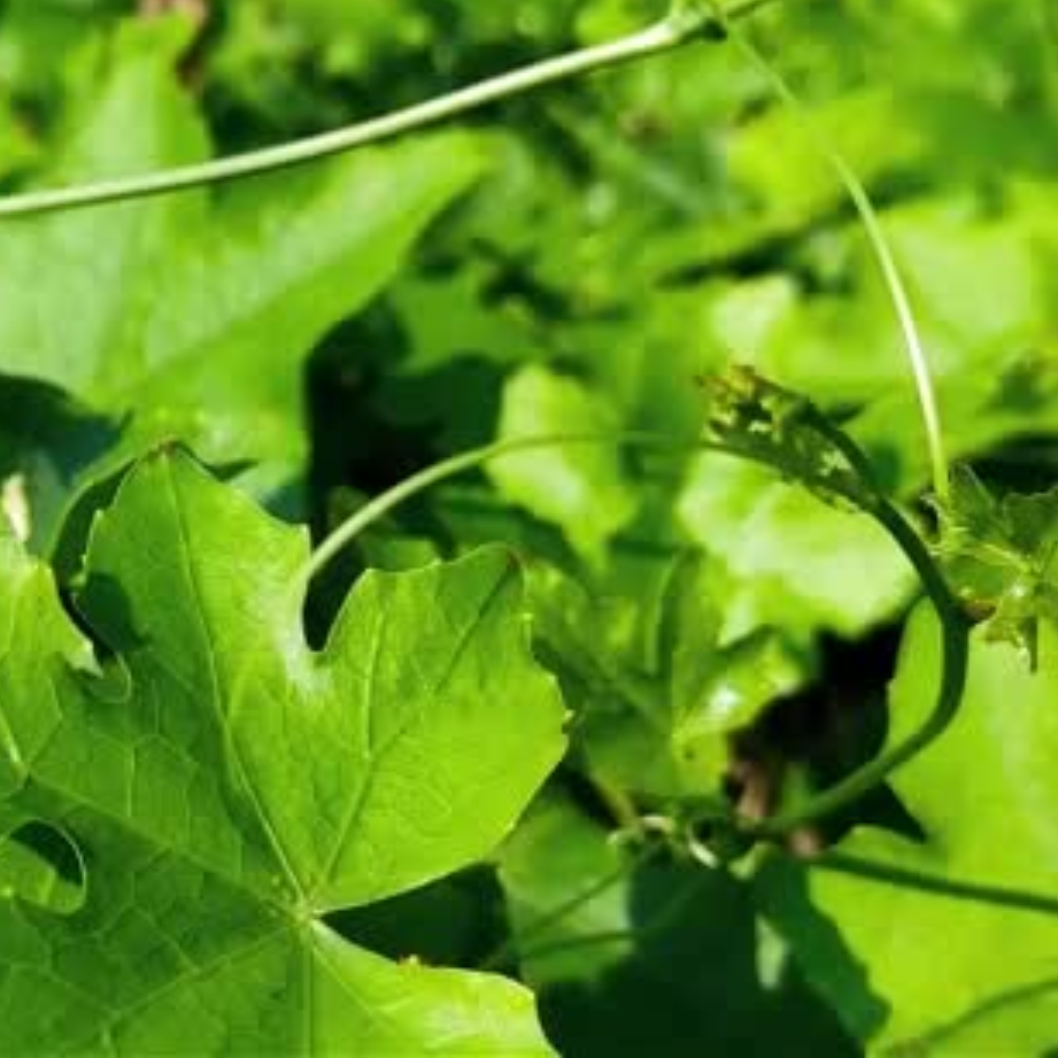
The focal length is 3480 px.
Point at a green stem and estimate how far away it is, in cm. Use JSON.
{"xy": [870, 508], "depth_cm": 24.6}
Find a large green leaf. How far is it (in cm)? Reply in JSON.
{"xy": [184, 270], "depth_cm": 31.8}
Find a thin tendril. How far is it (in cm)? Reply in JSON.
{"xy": [873, 239], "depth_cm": 28.3}
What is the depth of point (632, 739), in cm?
26.2
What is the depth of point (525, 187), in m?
0.402
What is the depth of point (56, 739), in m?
0.241
